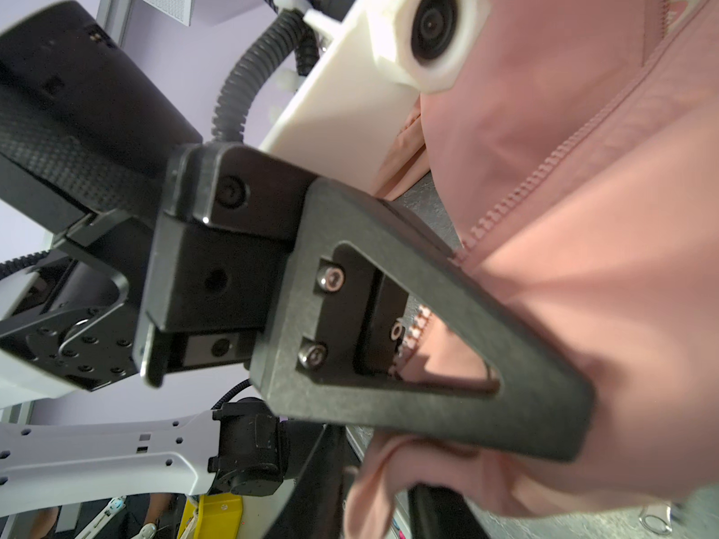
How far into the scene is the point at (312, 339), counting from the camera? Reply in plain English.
Along the camera's viewing axis, the point at (312, 339) is 8.7 centimetres out.

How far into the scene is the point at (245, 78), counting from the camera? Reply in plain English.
Along the camera's viewing axis, the point at (245, 78) is 10.3 centimetres out.

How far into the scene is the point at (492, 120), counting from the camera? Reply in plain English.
Along the camera's viewing axis, the point at (492, 120) is 19.0 centimetres out.

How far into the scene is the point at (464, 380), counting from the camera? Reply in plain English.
Along the camera's viewing axis, the point at (464, 380) is 7.1 centimetres out.

